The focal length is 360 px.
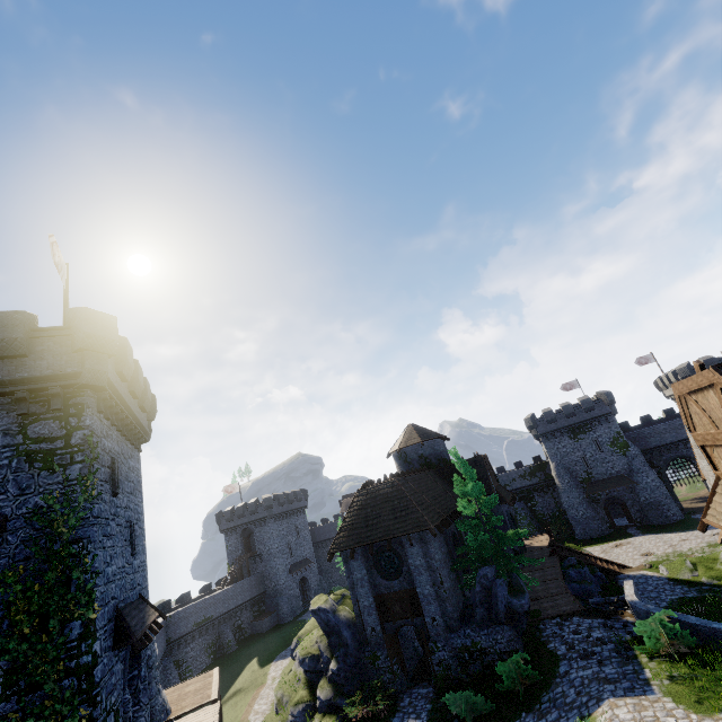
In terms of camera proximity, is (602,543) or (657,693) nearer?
(657,693)

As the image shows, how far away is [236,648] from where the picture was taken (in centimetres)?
4512

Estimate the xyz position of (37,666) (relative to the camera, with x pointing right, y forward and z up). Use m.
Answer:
(-9.62, 10.74, -9.08)

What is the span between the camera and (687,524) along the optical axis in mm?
41844

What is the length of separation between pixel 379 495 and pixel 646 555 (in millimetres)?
30347

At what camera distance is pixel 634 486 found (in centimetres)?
4697

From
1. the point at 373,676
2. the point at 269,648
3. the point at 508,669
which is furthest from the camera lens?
the point at 269,648

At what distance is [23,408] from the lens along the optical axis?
13.3m

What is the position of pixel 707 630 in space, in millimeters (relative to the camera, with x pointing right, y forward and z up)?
(13130, 13664, -10184)

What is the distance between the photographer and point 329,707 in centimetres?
1928

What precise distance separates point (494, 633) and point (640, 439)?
1776 inches

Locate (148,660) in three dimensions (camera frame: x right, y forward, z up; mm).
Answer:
(-10281, 17453, -14481)

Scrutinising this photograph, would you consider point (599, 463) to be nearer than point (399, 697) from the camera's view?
No

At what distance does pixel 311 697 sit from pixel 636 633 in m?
17.1

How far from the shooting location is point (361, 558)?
22.2 meters

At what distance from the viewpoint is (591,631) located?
16891mm

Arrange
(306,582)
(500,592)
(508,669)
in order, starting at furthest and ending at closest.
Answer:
1. (306,582)
2. (500,592)
3. (508,669)

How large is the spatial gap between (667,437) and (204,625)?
212 ft

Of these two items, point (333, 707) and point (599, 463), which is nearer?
point (333, 707)

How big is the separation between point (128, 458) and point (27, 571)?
25.3 feet

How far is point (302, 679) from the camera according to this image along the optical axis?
21719mm

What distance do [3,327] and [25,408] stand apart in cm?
315

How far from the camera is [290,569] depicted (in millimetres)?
55406
